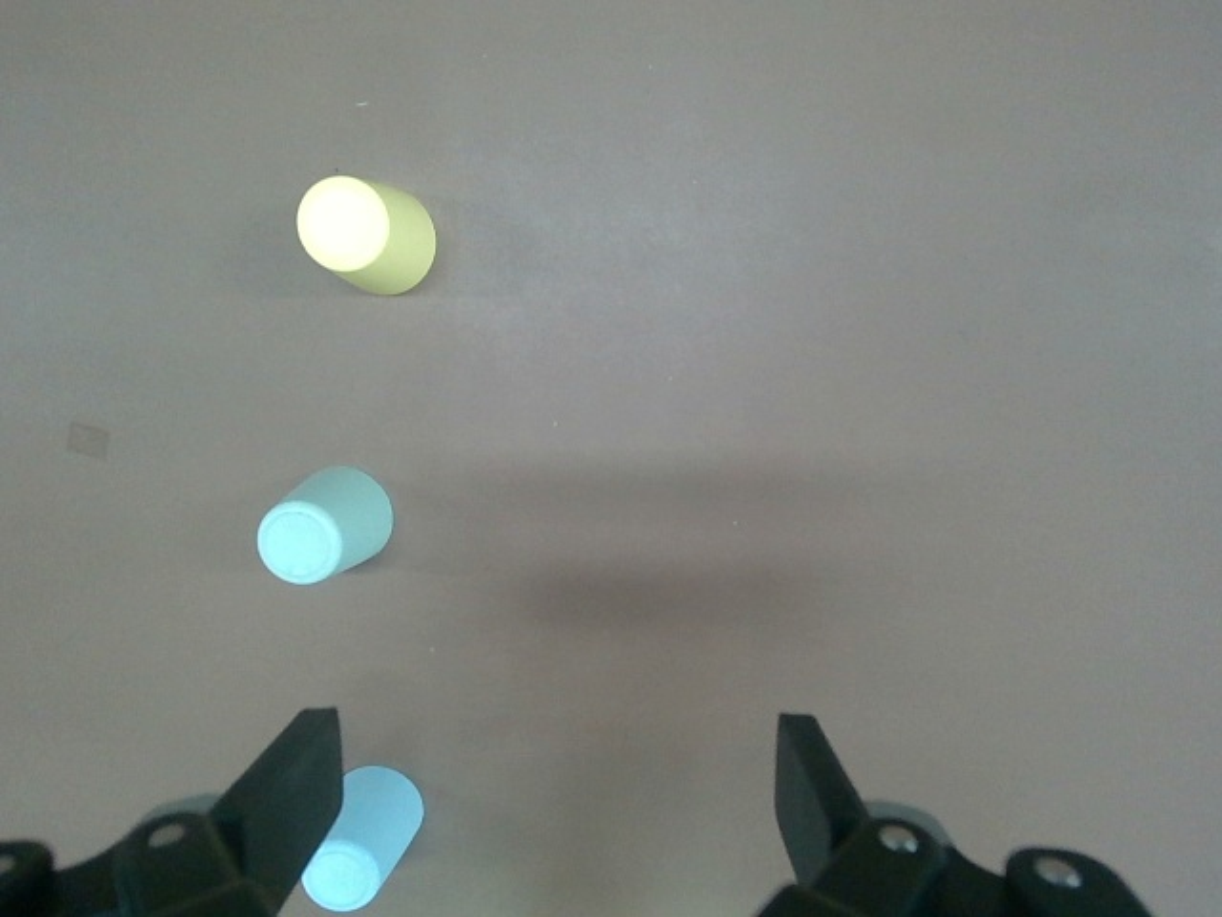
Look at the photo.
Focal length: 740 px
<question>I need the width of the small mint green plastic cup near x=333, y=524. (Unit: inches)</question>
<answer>Close to 2.7 in.</answer>
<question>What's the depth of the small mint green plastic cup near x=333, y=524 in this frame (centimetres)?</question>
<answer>I'd say 47.8 cm.</answer>
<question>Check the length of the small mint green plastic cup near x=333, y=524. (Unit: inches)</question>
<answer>Roughly 3.9 in.</answer>
